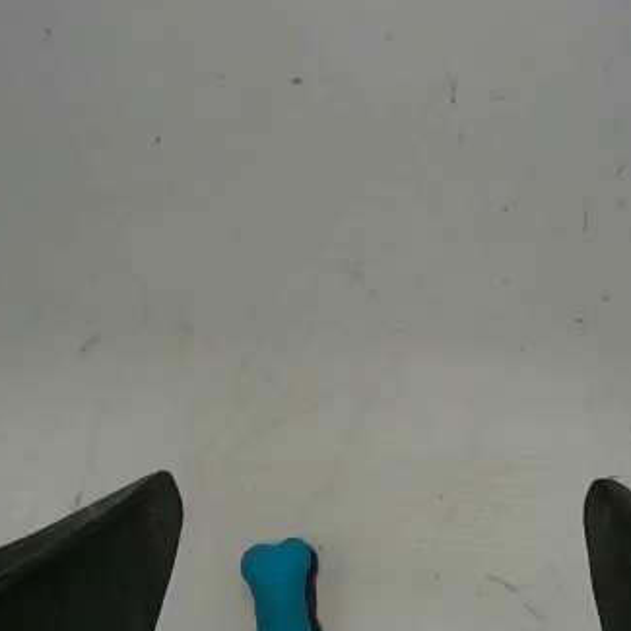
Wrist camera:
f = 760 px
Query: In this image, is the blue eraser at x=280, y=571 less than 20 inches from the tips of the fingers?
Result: yes
